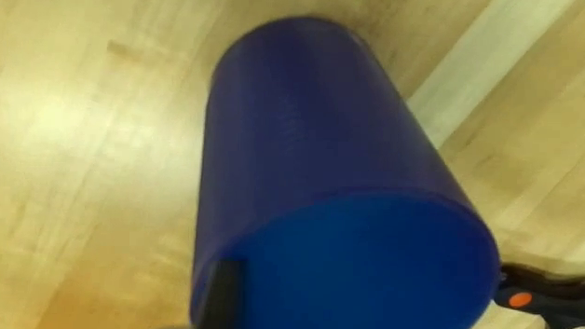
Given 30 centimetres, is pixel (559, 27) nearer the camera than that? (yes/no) yes
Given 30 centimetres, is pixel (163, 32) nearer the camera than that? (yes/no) yes
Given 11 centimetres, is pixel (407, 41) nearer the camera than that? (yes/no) no
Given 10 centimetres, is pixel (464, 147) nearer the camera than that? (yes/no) no
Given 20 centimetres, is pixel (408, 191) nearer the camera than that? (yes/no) yes
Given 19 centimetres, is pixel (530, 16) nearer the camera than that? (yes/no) no
